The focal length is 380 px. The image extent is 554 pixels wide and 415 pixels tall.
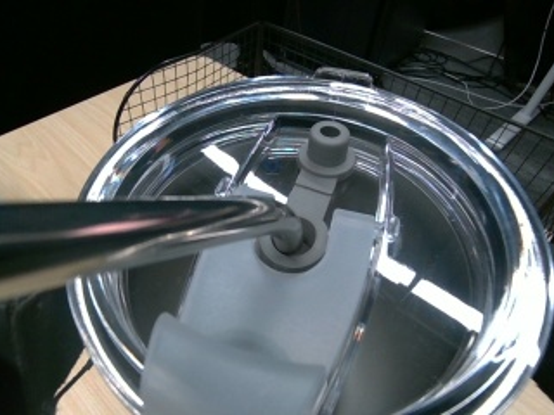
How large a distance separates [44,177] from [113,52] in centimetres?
101.8

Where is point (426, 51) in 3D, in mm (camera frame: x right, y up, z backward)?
(832, 875, -2148)

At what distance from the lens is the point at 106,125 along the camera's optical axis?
0.52 meters

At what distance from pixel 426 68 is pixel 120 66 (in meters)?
1.54

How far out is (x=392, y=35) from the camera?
1.71 metres

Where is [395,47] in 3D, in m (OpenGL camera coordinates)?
(0.562, 0.765, -1.829)

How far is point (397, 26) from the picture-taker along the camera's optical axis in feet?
5.62

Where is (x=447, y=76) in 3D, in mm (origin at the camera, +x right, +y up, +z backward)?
(868, 669, -1975)

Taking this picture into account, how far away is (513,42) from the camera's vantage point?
1.77 m

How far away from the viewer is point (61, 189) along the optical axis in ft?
1.41

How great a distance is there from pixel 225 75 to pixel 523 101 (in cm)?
178.2

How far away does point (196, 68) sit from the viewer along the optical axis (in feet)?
2.13

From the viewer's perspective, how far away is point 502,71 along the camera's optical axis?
2.00 m

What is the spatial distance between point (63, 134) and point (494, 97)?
1.97m

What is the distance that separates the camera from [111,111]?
540mm

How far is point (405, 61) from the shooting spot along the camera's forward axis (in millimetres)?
2049
